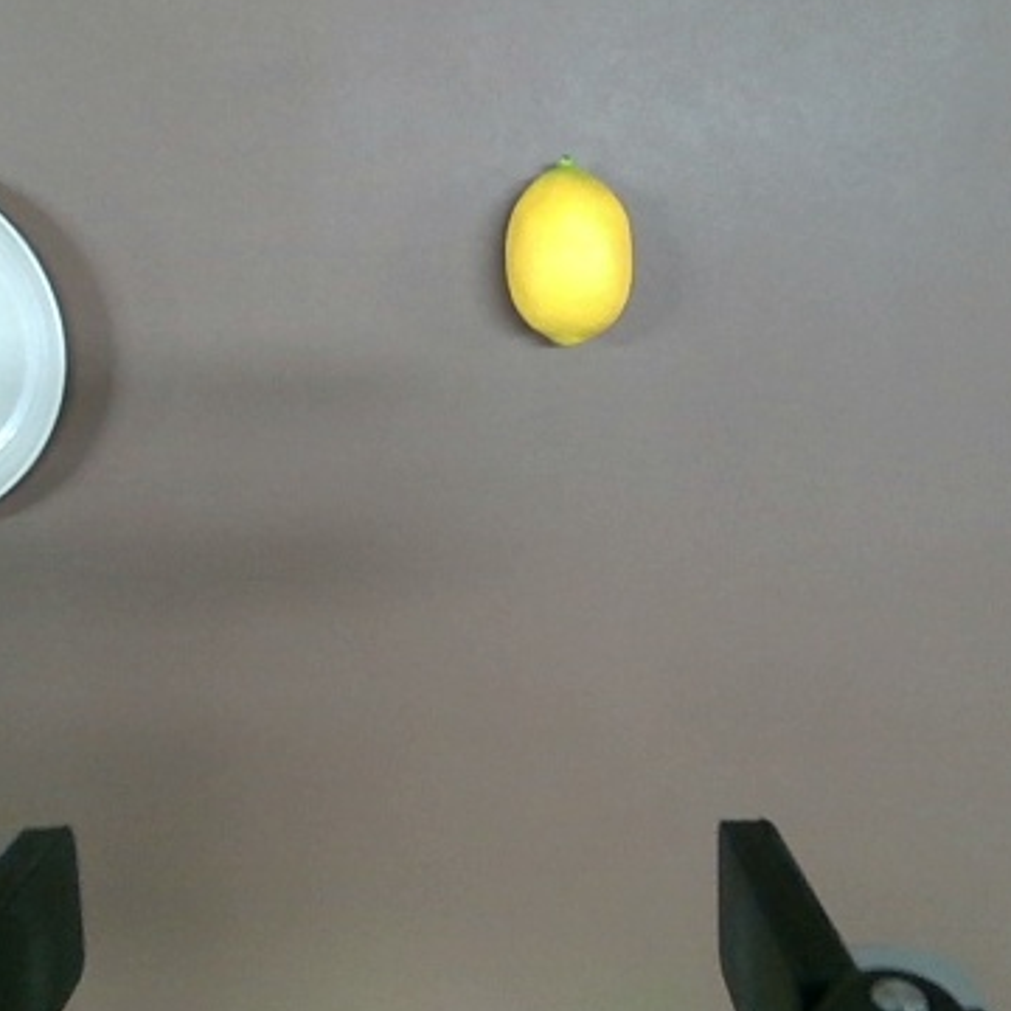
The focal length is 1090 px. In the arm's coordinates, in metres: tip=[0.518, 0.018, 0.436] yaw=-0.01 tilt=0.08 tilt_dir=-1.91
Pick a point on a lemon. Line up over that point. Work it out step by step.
Lemon: pixel (568, 254)
Going straight down, the gripper lands at: (467, 394)
Gap right in the image ~ 0.052 m
Gap up in the image ~ 0.076 m
Image right, in the arm's axes = (cos(yaw), sin(yaw)) = (cos(-0.01), sin(-0.01)) = (1.000, -0.010)
Image up, in the arm's axes = (-sin(yaw), cos(yaw)) = (0.010, 1.000)
Move = gap right * image right + gap up * image up = 0.052 * (1.000, -0.010) + 0.076 * (0.010, 1.000) = (0.053, 0.075) m
Target = tip + move = (0.518, 0.018) + (0.053, 0.075) = (0.571, 0.093) m
Length of the move = sqrt(0.053**2 + 0.075**2) = 0.092 m
Lined up before the move (within 0.02 m)? 0.092 >= 0.02, so no
